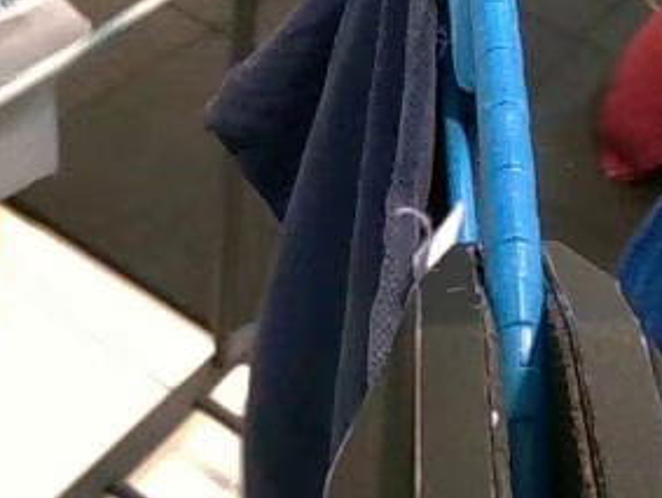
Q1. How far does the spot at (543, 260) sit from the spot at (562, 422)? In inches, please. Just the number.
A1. 0.8

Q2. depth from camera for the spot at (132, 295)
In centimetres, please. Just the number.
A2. 112.2

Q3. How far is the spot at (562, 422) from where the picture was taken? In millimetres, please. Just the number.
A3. 77

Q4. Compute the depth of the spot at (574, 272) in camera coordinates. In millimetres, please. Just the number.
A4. 89

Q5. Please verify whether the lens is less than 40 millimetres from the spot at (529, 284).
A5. no

